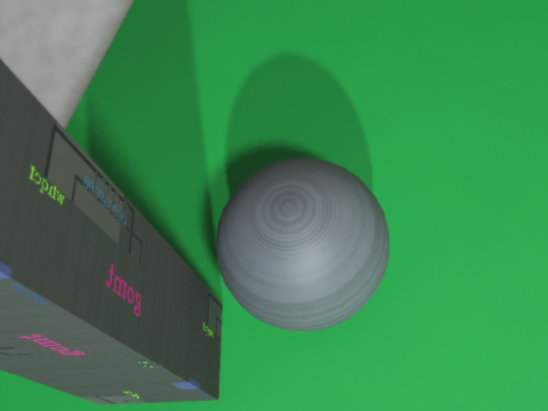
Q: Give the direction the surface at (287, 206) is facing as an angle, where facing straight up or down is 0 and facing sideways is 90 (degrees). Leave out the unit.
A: 3
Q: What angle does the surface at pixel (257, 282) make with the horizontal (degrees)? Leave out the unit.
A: 50
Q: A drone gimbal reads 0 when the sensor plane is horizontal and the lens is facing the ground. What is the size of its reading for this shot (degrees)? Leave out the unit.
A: 28
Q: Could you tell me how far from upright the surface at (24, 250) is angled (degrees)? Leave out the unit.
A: 0
